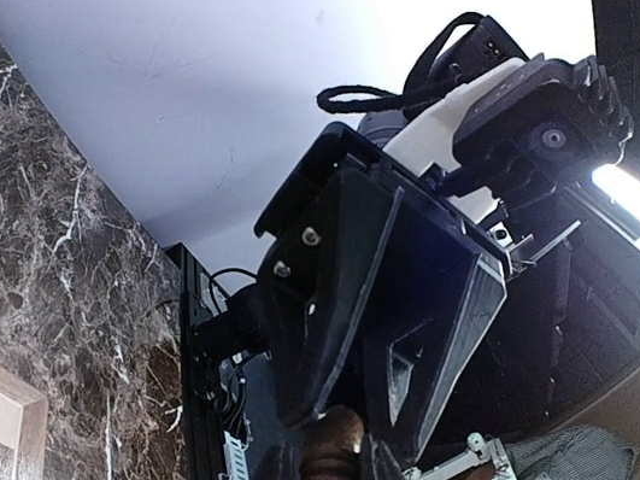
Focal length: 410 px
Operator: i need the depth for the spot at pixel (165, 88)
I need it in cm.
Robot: 55.6
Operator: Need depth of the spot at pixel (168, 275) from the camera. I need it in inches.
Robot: 23.6
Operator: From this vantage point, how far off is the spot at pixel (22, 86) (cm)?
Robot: 40.6
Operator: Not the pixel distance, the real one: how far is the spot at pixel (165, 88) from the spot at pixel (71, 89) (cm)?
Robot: 14.4
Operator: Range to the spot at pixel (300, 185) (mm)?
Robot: 172
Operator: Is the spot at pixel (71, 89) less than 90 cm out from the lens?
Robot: Yes
